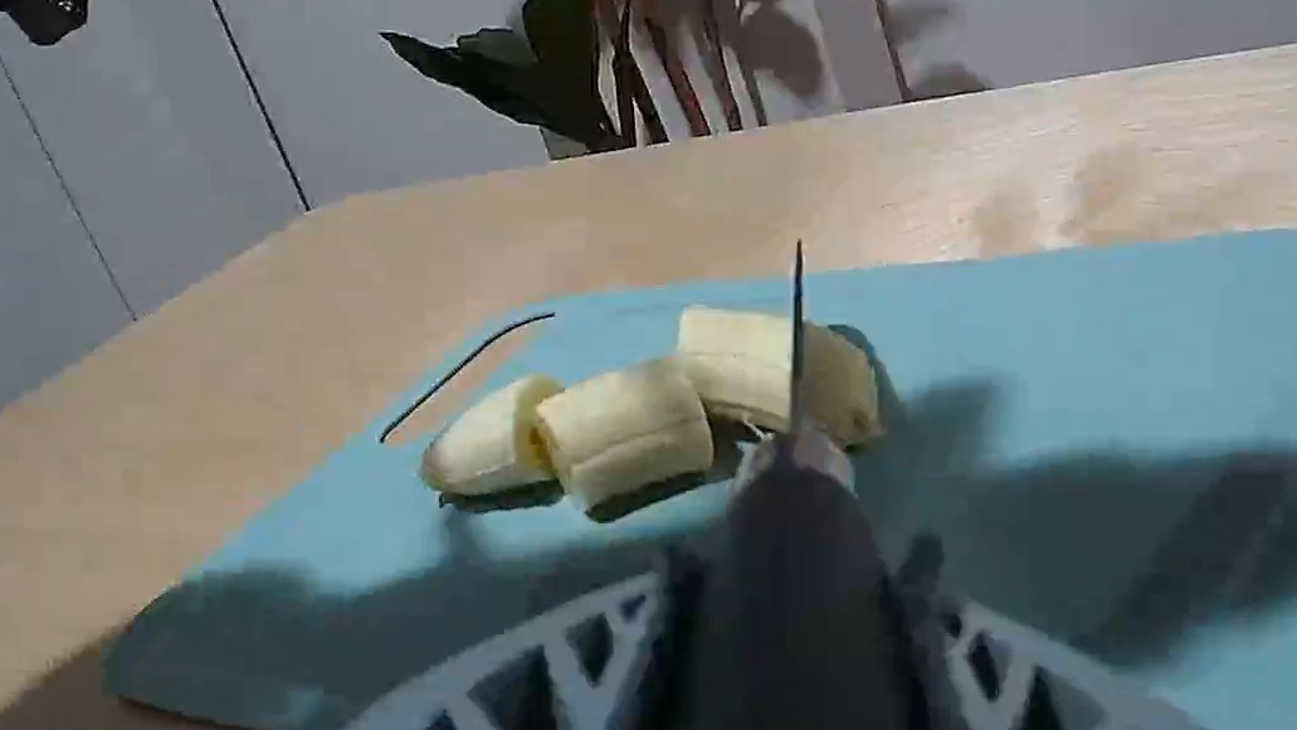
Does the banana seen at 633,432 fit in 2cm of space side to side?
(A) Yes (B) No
(B)

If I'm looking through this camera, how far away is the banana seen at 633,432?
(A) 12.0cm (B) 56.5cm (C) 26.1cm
(C)

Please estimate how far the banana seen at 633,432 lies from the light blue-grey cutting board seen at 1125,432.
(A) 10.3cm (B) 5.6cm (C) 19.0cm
(A)

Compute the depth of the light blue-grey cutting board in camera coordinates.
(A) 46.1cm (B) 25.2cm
(B)

